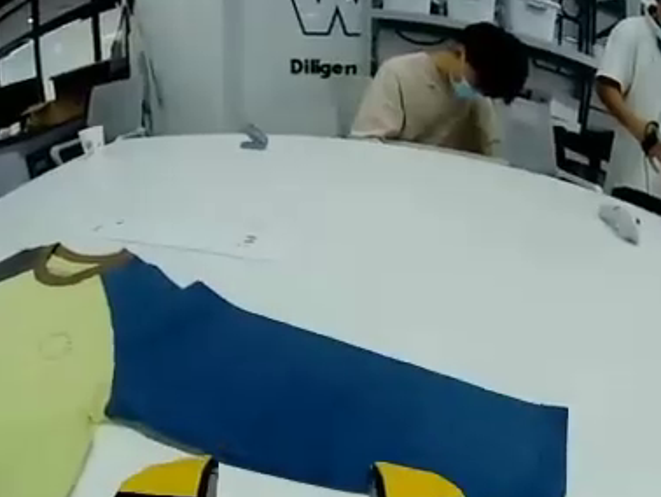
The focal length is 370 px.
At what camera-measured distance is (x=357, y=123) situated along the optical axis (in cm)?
110.6

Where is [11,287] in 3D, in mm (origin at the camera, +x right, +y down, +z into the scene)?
(-362, 33, 305)

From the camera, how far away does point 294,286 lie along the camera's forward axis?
34.8 cm

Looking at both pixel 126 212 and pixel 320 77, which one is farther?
pixel 320 77

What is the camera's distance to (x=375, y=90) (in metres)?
1.09

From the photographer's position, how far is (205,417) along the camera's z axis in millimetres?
206

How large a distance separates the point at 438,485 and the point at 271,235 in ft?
1.24

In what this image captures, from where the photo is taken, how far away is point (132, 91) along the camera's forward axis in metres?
1.94

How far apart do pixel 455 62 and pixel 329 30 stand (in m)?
1.61

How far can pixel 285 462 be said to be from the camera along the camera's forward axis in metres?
0.19

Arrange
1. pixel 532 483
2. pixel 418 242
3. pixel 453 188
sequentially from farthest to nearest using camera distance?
pixel 453 188 > pixel 418 242 > pixel 532 483

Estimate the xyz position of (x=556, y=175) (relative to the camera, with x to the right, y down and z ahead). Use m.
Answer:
(1.232, -0.425, 1.711)

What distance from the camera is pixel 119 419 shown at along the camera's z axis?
19.6 centimetres

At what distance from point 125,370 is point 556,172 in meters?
2.09

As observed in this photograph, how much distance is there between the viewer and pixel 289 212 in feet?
1.65

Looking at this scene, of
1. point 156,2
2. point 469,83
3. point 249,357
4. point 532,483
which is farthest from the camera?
point 156,2

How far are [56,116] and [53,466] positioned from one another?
2.42m

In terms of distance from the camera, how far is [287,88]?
2456 millimetres

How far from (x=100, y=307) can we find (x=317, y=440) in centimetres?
23.2

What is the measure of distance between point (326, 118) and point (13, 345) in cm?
250.6

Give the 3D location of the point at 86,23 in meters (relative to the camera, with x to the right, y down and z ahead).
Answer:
(-2.339, -2.452, 2.668)

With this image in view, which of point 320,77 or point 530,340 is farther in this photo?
point 320,77

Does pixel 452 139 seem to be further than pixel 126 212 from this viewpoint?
Yes
